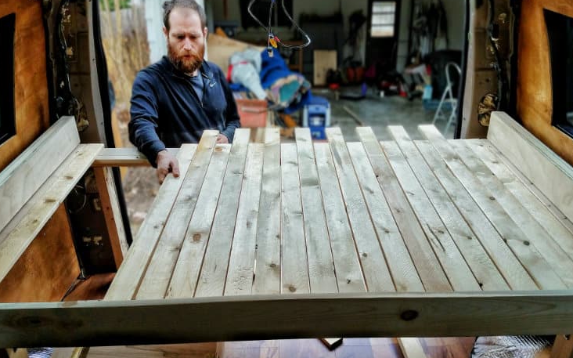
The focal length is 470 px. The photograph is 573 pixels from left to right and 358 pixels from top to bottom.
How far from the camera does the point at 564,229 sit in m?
2.13

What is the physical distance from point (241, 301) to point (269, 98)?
24.2ft

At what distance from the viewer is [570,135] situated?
2.52 meters

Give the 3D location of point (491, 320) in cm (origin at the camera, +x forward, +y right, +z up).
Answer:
(162, 72, -49)

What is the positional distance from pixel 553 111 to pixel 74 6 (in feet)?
9.79

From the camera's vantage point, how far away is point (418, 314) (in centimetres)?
161

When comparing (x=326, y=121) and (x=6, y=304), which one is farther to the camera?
(x=326, y=121)

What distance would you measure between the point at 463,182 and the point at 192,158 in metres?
1.61

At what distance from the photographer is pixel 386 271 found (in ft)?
6.08

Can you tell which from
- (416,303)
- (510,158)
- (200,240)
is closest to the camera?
(416,303)

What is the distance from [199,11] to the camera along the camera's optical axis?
3291 millimetres

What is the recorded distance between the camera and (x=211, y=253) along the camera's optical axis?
6.53 feet

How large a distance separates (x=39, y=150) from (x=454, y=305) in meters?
2.25

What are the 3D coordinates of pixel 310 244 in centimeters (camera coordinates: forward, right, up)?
(205, 11, -28)

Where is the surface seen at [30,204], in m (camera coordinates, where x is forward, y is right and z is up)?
(2.40, -1.30, -0.13)

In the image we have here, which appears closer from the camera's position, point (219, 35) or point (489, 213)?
point (489, 213)

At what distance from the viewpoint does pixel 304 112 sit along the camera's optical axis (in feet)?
31.4

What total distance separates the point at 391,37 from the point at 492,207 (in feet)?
50.4

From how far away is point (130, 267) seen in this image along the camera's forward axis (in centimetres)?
190

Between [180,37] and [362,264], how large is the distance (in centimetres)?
211

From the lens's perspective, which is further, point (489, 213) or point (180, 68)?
point (180, 68)

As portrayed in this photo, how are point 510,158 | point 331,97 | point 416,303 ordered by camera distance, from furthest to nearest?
point 331,97 > point 510,158 > point 416,303

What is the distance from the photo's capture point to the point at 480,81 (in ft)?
10.5
